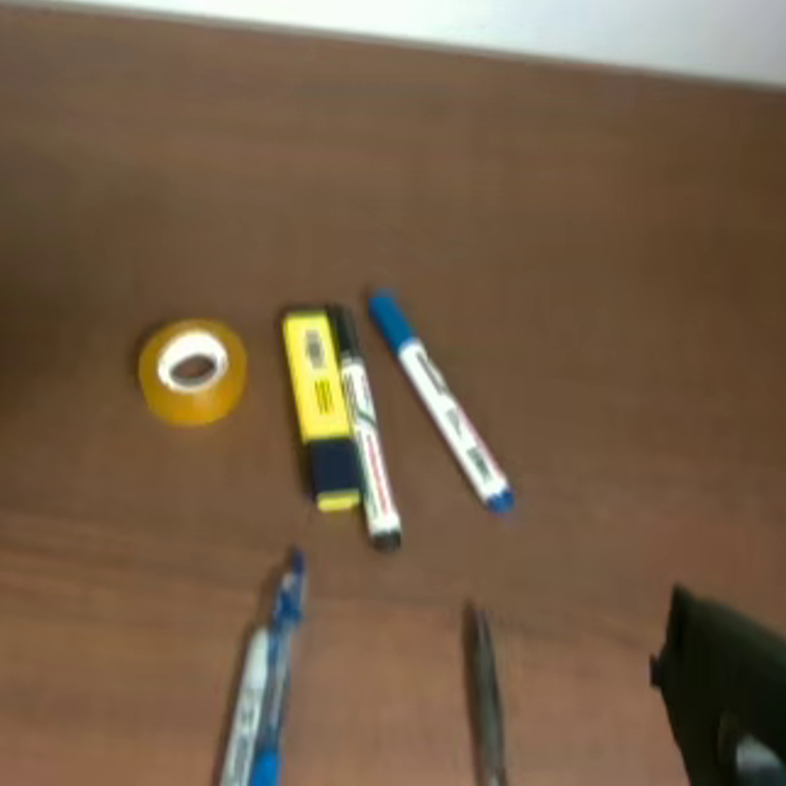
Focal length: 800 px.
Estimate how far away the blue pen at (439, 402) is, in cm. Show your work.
Real size ≈ 14.0 cm
Opposite edges: (372, 295), (507, 510)
Size in the image = √((507 − 372)² + (510 − 295)²) = 254 px
Distance = focal length × real size ÷ size in the image = 800 × 14.0 ÷ 254 = 44.1 cm
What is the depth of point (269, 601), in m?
0.377
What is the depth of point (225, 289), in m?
0.471
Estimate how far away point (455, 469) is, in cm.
42.1
